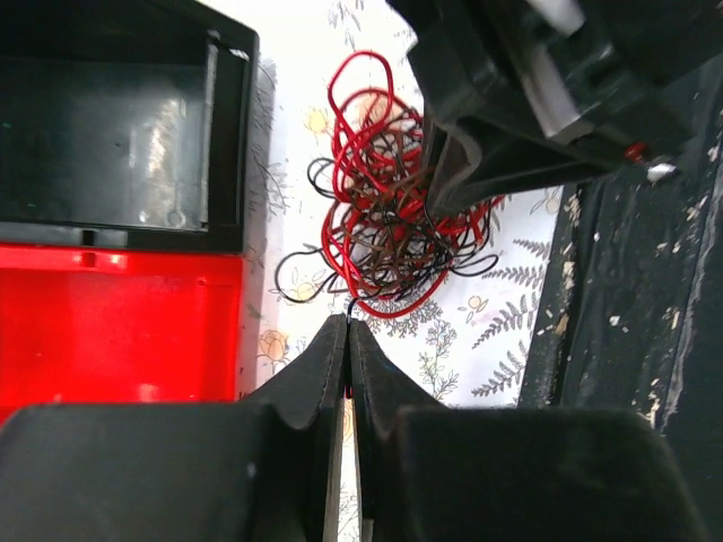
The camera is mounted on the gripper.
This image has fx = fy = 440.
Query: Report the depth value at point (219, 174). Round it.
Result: Point (219, 174) sits 23 cm from the camera.
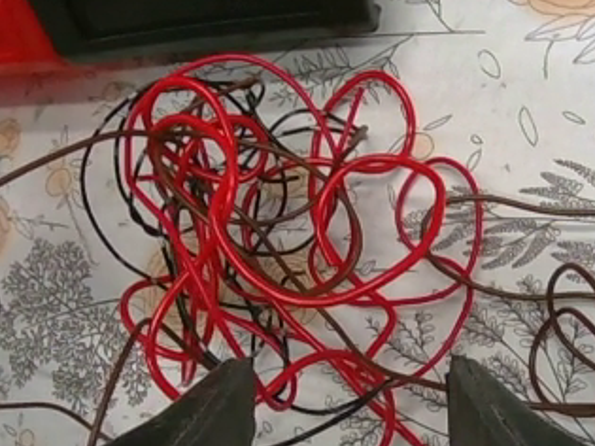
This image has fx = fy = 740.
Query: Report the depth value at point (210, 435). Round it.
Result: Point (210, 435) sits 11 cm from the camera.
